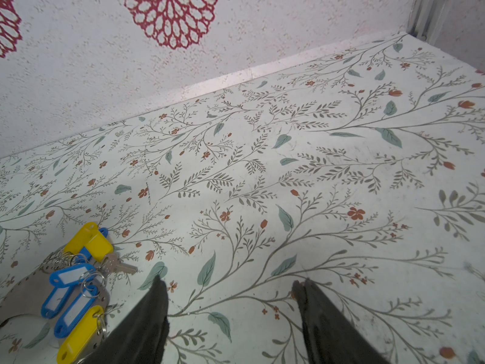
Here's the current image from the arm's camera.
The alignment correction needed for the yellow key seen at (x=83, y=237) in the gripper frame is 20.2 centimetres to the left and 10.2 centimetres down.
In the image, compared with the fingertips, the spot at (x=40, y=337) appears lower.
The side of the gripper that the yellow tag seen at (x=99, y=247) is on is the left.
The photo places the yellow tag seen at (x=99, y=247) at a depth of 25.4 centimetres.
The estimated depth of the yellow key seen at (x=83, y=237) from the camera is 27.2 centimetres.
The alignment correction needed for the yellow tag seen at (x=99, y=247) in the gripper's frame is 16.8 centimetres to the left and 10.0 centimetres down.
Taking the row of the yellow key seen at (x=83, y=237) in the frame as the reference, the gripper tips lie below it.
